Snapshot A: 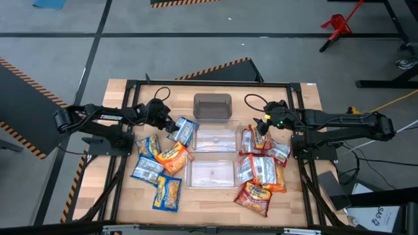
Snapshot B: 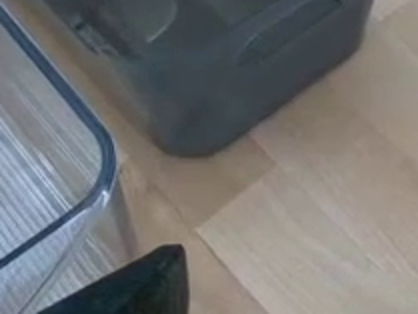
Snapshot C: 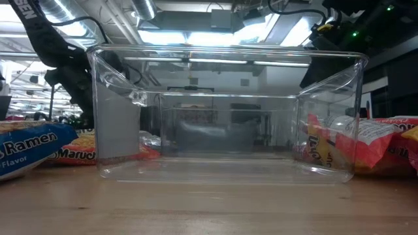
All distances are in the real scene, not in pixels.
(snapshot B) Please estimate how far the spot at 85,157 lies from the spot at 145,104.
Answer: Approx. 4.6 centimetres.
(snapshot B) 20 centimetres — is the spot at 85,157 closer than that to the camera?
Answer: No.
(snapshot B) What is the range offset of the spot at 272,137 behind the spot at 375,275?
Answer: Approx. 4.0 centimetres.
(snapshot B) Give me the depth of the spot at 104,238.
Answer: Approx. 28.9 centimetres.
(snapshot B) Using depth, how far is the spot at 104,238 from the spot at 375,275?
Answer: Approx. 11.5 centimetres.
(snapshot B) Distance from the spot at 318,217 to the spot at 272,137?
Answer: Approx. 4.6 centimetres.
